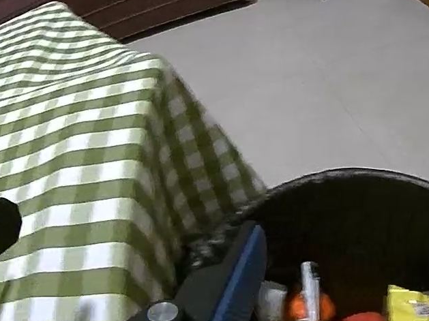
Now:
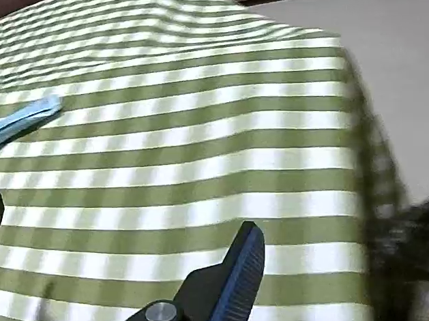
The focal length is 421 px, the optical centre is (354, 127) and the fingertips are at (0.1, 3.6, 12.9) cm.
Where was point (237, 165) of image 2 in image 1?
[51, 184]
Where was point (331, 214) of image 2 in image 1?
[109, 218]
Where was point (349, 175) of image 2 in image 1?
[130, 184]
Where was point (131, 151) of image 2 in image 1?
out of view
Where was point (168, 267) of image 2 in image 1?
[1, 272]
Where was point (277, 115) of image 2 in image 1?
[88, 137]
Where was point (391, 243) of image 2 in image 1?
[207, 245]
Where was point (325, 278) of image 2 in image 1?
[94, 273]
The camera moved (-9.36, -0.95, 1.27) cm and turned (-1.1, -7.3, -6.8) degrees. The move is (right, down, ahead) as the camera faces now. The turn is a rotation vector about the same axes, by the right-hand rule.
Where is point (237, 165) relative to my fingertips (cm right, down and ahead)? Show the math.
In image 1: (51, 184)
Lens distortion: too large to triangulate
Depth ~ 20.5 cm
Right of the camera ~ -5.9 cm
Down from the camera ~ 1.9 cm
Offset = (right, down, depth) - fingertips = (-5.9, 1.9, 20.5) - (0.1, 3.6, 12.9) = (-6.0, -1.7, 7.6) cm
Would the fingertips close on that exact spot? no
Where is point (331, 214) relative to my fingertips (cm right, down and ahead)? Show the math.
In image 1: (109, 218)
Lens distortion: too large to triangulate
Depth ~ 18.4 cm
Right of the camera = (x - centre x) * depth / focal length = (331 - 354) * 18.4 / 421 = -1.0 cm
Down from the camera = (y - centre y) * depth / focal length = (214 - 127) * 18.4 / 421 = 3.8 cm
Offset = (right, down, depth) - fingertips = (-1.0, 3.8, 18.4) - (0.1, 3.6, 12.9) = (-1.1, 0.2, 5.5) cm
Would the fingertips close on that exact spot? no
